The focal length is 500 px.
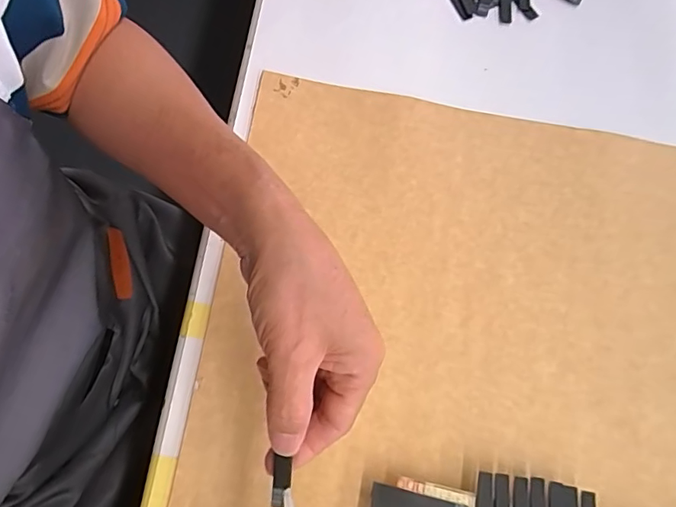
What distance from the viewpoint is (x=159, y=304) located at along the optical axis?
0.489 m

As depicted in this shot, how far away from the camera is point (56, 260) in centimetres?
28.3

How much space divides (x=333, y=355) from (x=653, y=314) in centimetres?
27.1

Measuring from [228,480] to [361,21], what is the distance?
372 mm

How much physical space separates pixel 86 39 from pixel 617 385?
425 mm

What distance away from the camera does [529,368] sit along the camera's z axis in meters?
0.377

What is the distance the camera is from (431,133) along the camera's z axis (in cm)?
40.4

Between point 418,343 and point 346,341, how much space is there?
0.449 feet

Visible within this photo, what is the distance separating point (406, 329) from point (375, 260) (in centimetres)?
5.3

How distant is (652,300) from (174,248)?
1.366ft

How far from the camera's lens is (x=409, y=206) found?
388 mm

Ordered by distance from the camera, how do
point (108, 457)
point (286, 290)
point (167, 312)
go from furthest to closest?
point (167, 312)
point (108, 457)
point (286, 290)

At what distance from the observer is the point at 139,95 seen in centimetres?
28.7

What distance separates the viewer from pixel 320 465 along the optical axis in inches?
13.34

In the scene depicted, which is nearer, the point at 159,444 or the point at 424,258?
the point at 159,444

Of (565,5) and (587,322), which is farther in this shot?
(565,5)

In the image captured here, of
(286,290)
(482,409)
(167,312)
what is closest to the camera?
(286,290)

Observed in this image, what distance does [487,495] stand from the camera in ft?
1.104

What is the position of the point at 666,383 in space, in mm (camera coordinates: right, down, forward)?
(223, 88, 389)

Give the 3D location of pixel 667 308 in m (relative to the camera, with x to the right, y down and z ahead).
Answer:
(0.231, 0.038, 0.398)

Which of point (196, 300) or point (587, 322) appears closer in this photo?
point (196, 300)

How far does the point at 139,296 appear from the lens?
47.1cm

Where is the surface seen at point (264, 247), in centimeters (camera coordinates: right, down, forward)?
(-3.7, -0.3, 24.1)
